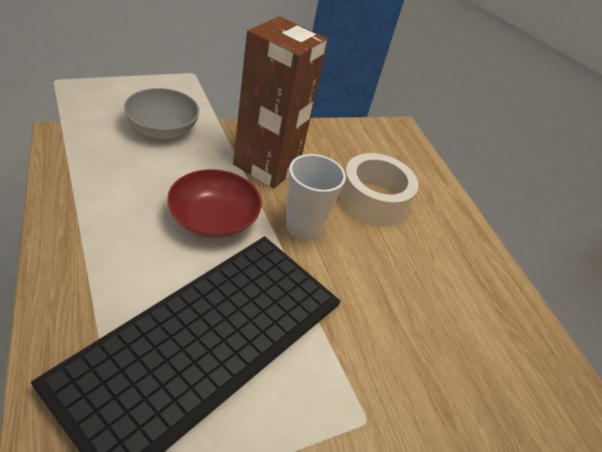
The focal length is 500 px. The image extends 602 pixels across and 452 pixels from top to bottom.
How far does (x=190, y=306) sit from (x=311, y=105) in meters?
0.319

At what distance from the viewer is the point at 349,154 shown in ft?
2.694

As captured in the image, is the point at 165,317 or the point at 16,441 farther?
the point at 165,317

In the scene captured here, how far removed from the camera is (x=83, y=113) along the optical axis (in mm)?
772

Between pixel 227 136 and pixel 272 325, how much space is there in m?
0.361

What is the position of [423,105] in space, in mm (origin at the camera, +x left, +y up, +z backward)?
(-615, 604, -2536)

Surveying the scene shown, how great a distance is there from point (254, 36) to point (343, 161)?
0.878 feet

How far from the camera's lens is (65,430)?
1.445 feet

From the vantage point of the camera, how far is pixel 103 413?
451 millimetres

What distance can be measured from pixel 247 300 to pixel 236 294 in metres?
0.015

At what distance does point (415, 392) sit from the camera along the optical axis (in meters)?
0.541

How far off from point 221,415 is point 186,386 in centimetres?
4.4

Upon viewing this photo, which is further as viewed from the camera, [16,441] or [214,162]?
[214,162]

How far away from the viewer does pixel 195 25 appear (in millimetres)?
2706

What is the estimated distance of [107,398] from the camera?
18.14 inches

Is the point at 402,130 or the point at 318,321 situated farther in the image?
the point at 402,130

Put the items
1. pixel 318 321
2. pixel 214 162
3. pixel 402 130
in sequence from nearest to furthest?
pixel 318 321
pixel 214 162
pixel 402 130

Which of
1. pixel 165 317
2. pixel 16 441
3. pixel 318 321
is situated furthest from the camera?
pixel 318 321

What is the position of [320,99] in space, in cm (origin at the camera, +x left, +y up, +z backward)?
(-8.4, 53.3, -211.9)

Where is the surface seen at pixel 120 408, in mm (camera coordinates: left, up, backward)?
(164, -165, -457)

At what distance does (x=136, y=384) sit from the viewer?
475 millimetres

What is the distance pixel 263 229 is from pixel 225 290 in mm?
127

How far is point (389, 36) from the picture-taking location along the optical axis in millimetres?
1993
